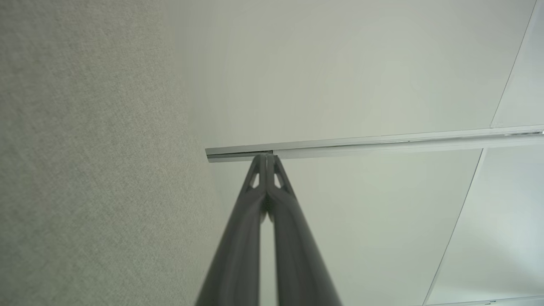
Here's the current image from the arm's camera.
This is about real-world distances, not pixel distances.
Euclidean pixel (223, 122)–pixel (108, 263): 0.570 m
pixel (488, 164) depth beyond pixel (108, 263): 0.547 m
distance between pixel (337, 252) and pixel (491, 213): 0.654 m
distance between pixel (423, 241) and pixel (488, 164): 0.429 m
